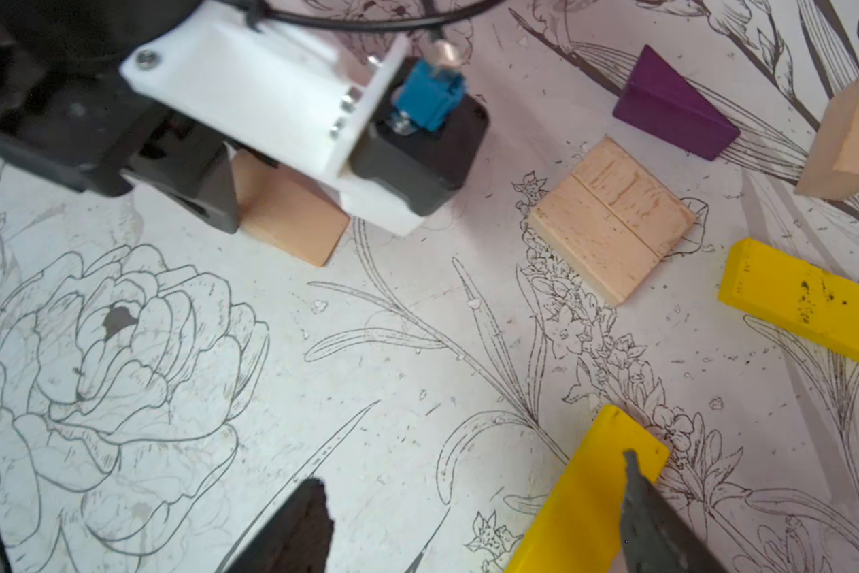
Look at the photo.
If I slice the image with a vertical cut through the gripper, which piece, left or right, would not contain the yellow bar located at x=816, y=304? Left
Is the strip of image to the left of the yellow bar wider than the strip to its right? Yes
